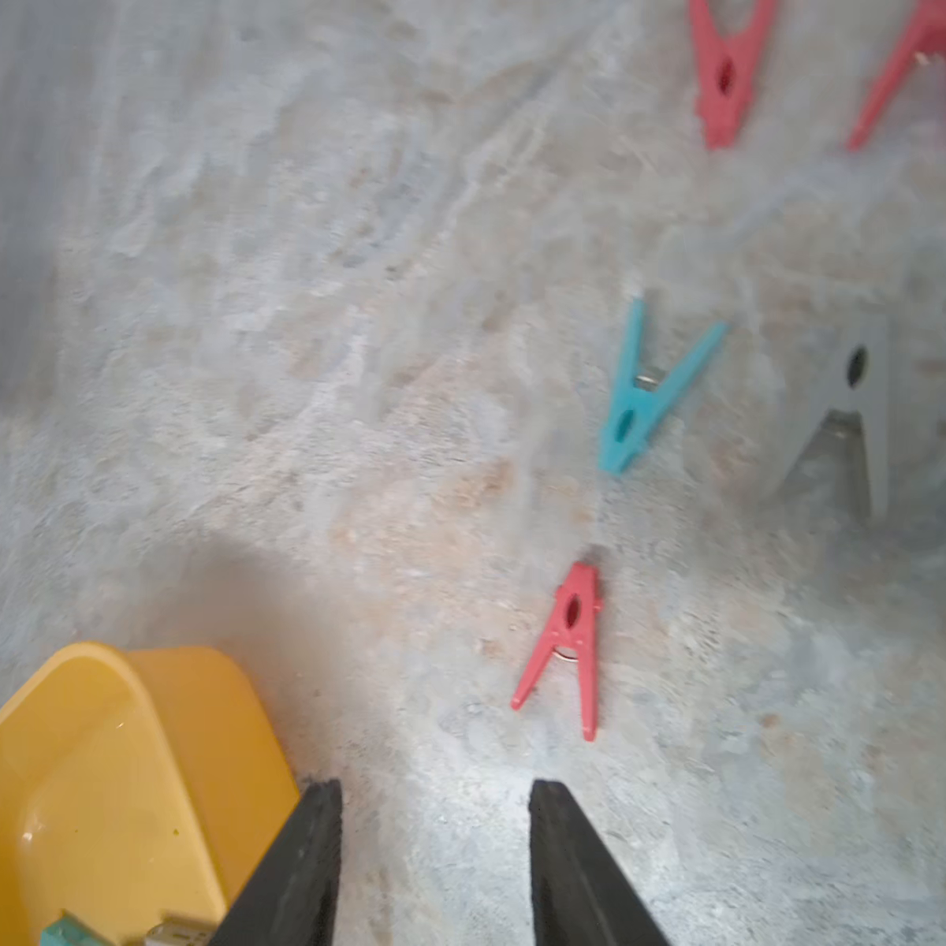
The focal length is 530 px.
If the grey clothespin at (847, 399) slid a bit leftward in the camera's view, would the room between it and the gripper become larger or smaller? smaller
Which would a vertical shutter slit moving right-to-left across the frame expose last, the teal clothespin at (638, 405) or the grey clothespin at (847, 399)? the teal clothespin
